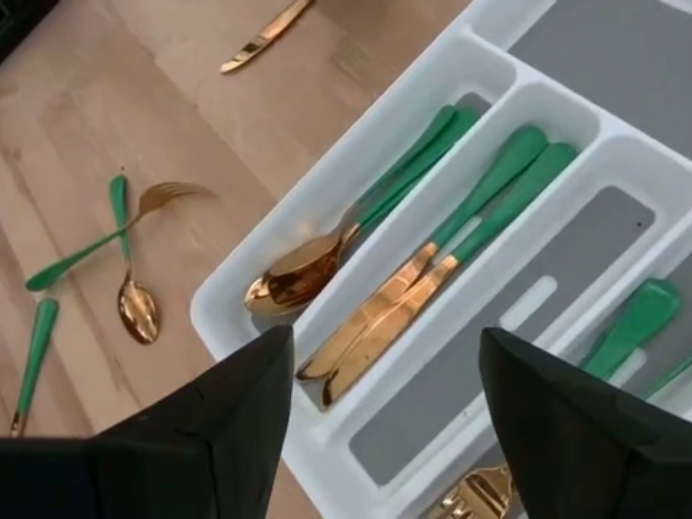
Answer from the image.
depth at the tray @ x=689, y=87: 284 millimetres
far object the surface at x=505, y=490 vs the surface at x=345, y=332: the surface at x=345, y=332
farthest of the surface at x=689, y=291 and the surface at x=263, y=444: the surface at x=689, y=291
the surface at x=662, y=365 depth (from camera): 247 millimetres
